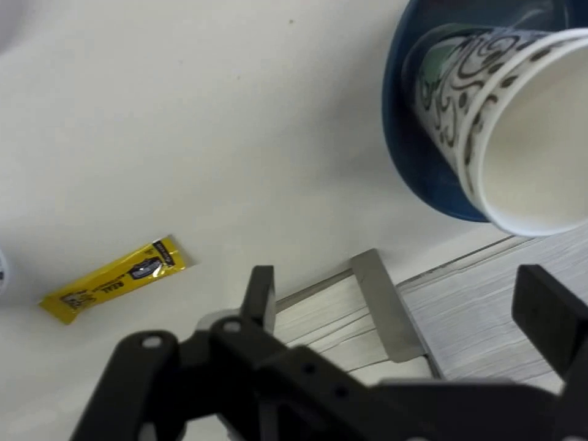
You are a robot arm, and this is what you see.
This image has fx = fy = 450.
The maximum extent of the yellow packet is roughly 11.1 cm.
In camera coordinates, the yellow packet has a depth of 33.1 cm.
